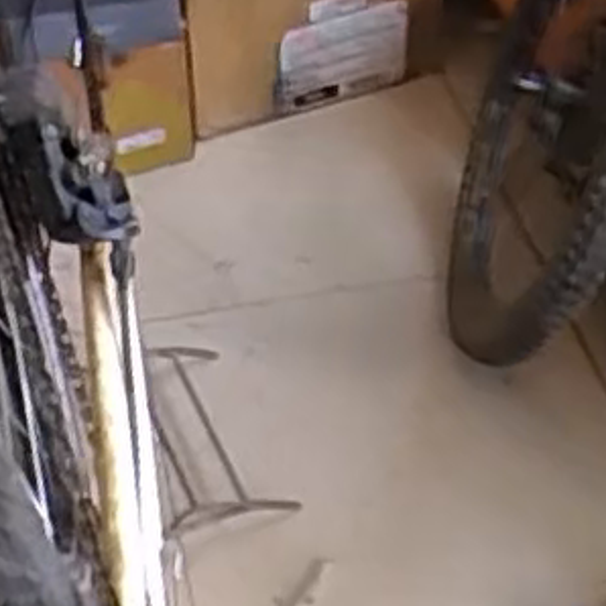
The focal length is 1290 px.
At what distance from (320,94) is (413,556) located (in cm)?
83.4

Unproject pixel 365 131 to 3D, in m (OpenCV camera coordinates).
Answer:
(0.098, -0.269, 2.029)

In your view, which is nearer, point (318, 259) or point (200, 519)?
point (200, 519)

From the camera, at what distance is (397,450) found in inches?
62.12

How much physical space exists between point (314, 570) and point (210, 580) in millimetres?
120

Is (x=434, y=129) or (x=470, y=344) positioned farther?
(x=434, y=129)

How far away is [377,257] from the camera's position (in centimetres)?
188.5

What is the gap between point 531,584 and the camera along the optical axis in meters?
1.468

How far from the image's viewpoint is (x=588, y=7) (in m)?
1.690

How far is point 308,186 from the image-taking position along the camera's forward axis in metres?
1.974

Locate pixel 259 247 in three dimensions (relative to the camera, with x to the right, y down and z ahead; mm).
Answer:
(-63, -81, 1877)

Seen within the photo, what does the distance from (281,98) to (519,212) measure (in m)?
0.457

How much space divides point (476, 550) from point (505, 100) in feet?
2.282

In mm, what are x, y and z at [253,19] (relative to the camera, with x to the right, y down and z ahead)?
(-73, -416, 1912)

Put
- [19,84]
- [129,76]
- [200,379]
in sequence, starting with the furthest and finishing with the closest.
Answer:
[129,76] > [200,379] > [19,84]

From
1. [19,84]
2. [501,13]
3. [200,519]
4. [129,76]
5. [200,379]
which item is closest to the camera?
[19,84]

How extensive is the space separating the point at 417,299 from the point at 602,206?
562 mm

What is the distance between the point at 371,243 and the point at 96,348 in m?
1.303

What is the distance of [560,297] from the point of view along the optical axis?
4.434 ft

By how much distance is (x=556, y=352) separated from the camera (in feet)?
5.514

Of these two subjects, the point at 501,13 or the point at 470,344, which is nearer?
the point at 470,344

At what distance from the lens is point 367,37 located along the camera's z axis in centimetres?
199.7

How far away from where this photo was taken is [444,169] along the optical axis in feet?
6.567
